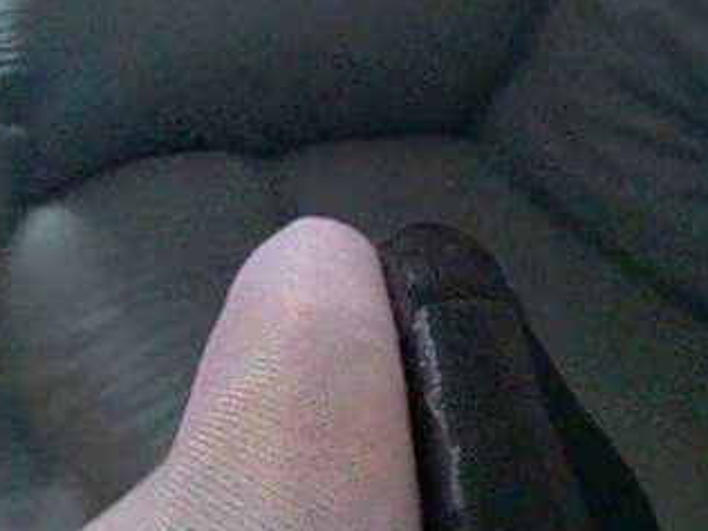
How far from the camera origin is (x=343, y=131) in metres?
0.836

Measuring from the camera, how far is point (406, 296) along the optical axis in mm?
82

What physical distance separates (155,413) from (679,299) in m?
0.427

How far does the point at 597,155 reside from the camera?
0.776 meters

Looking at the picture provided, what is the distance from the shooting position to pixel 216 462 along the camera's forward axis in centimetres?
6.8

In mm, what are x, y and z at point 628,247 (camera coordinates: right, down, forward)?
(225, -16, 763)

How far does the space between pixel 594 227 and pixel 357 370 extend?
0.734m

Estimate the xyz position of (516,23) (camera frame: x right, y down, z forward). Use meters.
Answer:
(0.154, -0.232, 0.859)

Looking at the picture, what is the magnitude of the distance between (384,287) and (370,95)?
76.2cm

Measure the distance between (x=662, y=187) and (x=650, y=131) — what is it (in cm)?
4.7

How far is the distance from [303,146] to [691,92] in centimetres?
32.9

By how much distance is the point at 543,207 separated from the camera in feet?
2.645

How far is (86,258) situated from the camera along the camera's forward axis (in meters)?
0.661

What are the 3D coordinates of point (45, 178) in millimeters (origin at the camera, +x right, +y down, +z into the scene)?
(-250, -71, 714)

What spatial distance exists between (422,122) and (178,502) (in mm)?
820

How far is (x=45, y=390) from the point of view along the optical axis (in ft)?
2.071

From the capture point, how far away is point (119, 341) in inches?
23.82

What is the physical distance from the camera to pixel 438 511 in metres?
0.065
